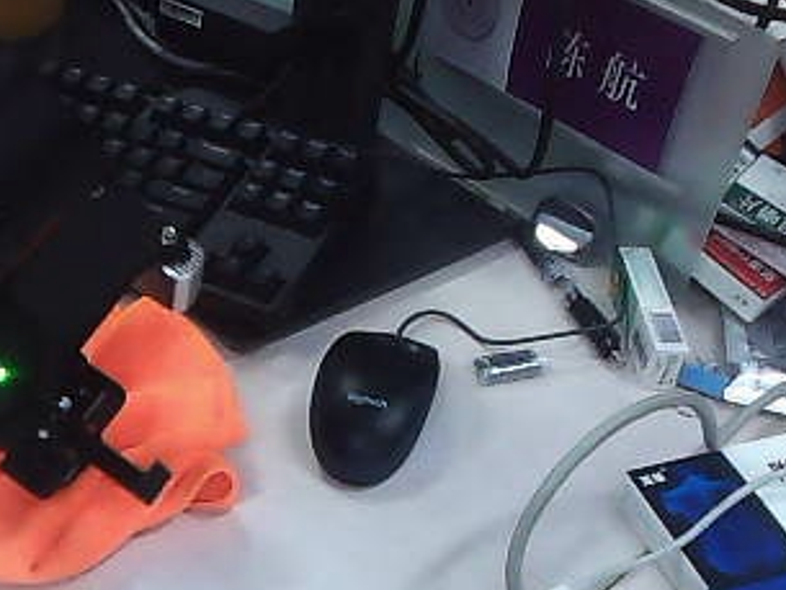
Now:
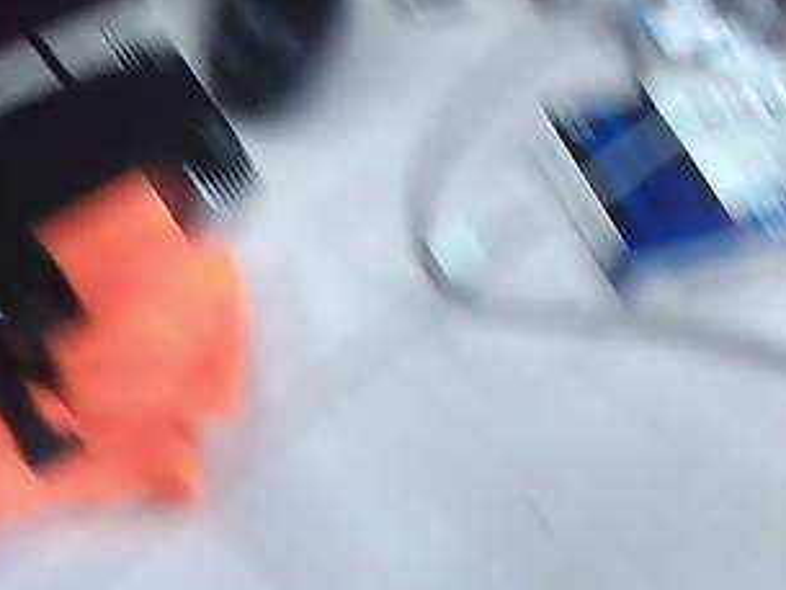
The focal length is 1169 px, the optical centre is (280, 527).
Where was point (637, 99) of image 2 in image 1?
[709, 451]
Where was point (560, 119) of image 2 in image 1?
[635, 468]
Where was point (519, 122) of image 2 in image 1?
[602, 476]
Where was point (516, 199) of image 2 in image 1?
[602, 546]
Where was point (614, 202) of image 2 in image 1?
[691, 543]
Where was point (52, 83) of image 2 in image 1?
moved
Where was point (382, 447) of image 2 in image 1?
out of view
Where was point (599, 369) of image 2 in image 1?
out of view
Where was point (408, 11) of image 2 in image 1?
[495, 378]
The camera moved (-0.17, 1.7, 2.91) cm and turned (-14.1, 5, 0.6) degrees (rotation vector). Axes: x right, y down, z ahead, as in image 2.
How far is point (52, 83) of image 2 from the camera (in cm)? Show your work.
Match in image 1: it moved, so can't triangulate
Depth ≈ 27.6 cm
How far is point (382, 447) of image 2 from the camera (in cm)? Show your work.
Match in image 1: out of view, so can't triangulate
Depth ≈ 46.4 cm
